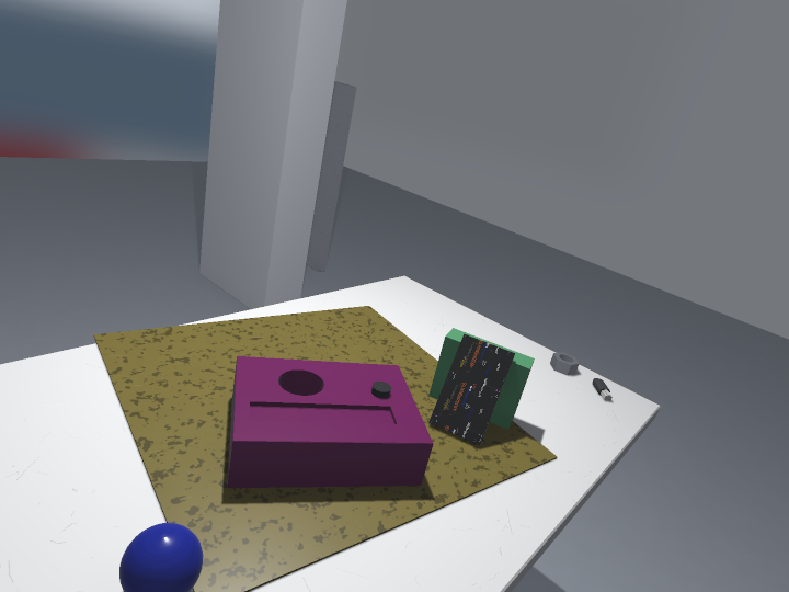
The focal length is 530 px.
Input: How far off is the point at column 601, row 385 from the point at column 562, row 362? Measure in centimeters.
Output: 6.9 cm.
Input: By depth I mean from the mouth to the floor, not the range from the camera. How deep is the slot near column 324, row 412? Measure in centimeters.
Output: 0.5 cm.
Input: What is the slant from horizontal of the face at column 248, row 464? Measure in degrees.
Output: 90 deg.
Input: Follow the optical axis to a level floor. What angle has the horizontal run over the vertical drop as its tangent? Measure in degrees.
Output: 68 deg.
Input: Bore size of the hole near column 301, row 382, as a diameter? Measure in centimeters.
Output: 5.1 cm.
